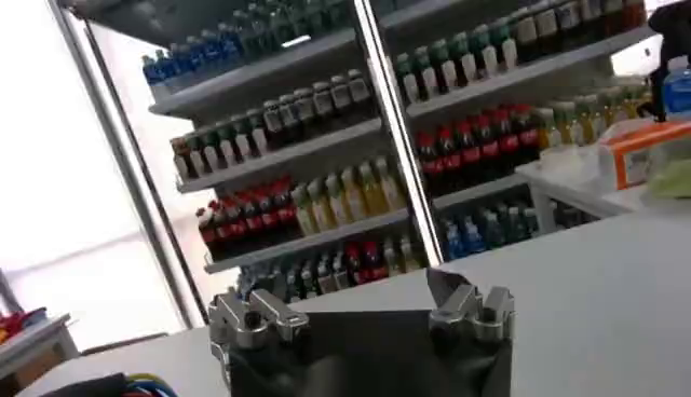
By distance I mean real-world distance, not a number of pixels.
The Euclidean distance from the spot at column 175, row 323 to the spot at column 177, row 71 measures 1.7 m.
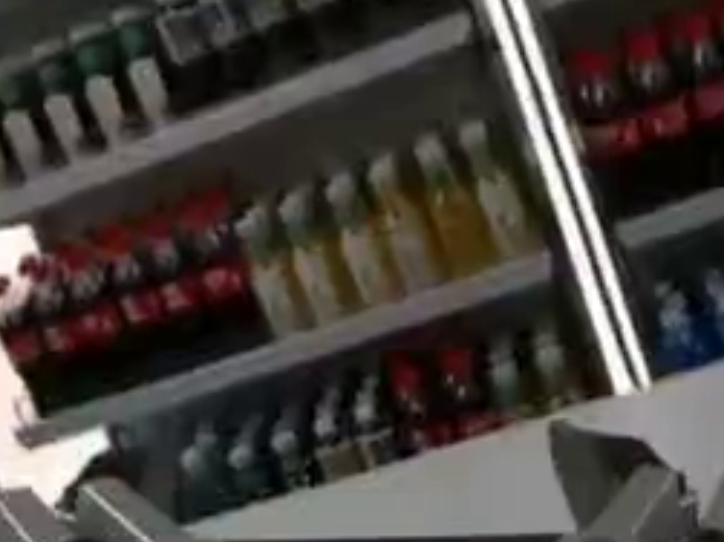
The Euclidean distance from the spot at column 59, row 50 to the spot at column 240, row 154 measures 0.4 m.
